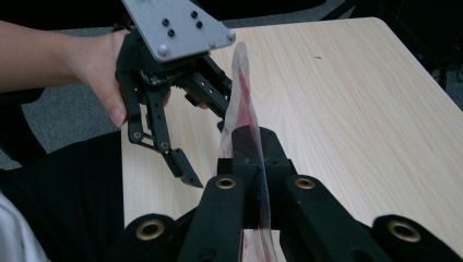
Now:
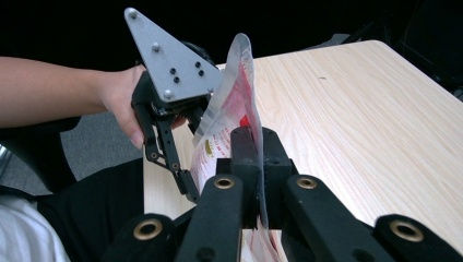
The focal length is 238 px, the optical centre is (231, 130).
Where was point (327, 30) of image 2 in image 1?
out of view
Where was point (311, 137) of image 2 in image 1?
[301, 124]
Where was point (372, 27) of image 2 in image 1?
out of view
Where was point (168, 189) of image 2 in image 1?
[149, 175]
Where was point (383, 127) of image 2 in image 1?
[373, 118]
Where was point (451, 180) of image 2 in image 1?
[427, 177]
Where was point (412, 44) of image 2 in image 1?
[404, 18]
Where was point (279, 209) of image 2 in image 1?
on the gripper
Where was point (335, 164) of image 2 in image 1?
[323, 155]
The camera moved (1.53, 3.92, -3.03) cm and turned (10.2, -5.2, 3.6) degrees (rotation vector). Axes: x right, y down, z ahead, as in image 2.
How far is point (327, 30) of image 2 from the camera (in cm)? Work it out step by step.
Same point in image 1: out of view, so can't triangulate
Estimated depth ≈ 145.1 cm
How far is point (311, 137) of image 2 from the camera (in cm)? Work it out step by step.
Same point in image 1: (301, 124)
Lens distortion: small
With the camera's turn undone = (301, 124) rotated by (-10.2, 5.2, -3.6) degrees = (327, 162)
Disparity in y = 162 - 137 = 25 px
Pixels from centre = 162 - 130 = 32 px
Depth = (focal length * move down - pixels from centre * move ahead) / disparity = (238 * 3.92 - 32 * (-3.03)) / 25 = (932.96 - (-96.96)) / 25 = 1029.92 / 25 = 41.2 cm
